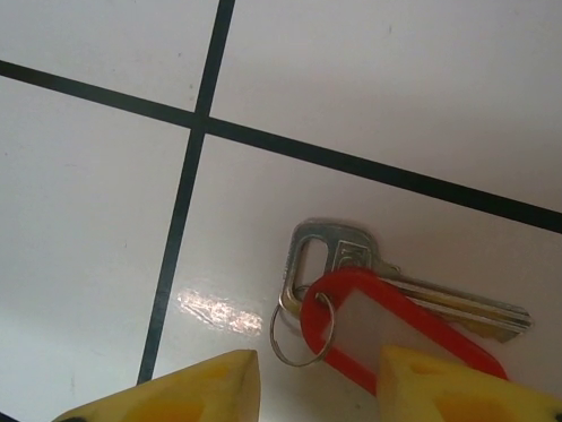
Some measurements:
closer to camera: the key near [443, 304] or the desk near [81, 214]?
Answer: the key
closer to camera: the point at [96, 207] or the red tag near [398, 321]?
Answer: the red tag near [398, 321]
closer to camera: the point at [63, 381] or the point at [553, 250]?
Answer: the point at [553, 250]
